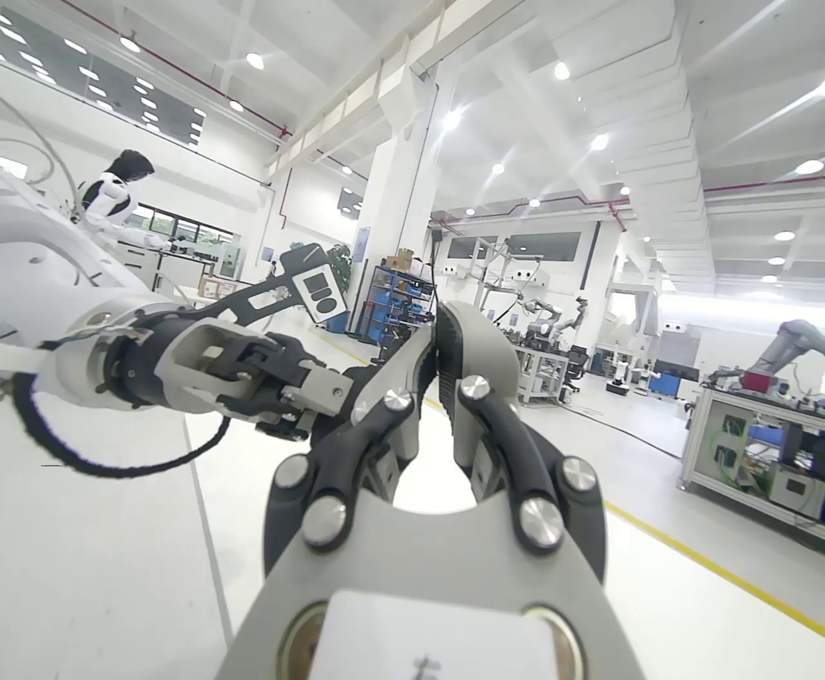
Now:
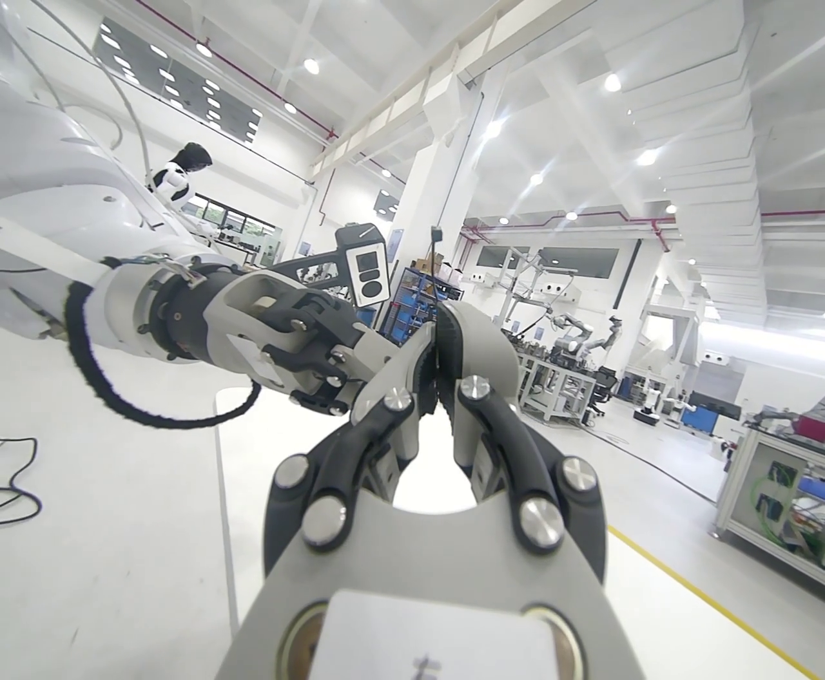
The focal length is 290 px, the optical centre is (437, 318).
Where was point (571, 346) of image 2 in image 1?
[543, 329]
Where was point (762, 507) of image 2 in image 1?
[719, 456]
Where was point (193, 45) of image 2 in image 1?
[116, 39]
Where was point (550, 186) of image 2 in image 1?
[512, 174]
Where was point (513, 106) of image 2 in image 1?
[469, 97]
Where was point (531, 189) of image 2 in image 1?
[493, 179]
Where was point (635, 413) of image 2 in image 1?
[607, 386]
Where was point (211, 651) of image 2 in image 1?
[208, 663]
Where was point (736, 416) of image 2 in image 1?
[695, 378]
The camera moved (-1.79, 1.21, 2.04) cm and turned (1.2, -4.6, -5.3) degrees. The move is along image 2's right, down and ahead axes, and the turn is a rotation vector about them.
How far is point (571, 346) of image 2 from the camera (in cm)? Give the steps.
Match in image 1: (543, 329)
Lens distortion: small
With the camera's turn undone = (543, 329) rotated by (-1.2, 4.6, 5.3) degrees = (569, 347)
Parallax in x = 569 - 571 = -2 px, too small to triangulate
Depth ≈ 412.3 cm
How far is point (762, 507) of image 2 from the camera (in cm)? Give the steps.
Match in image 1: (719, 456)
Lens distortion: small
With the camera's turn undone = (719, 456) rotated by (-1.2, 4.6, 5.3) degrees = (756, 505)
Parallax in x = 756 - 762 = -6 px, too small to triangulate
Depth ≈ 217.9 cm
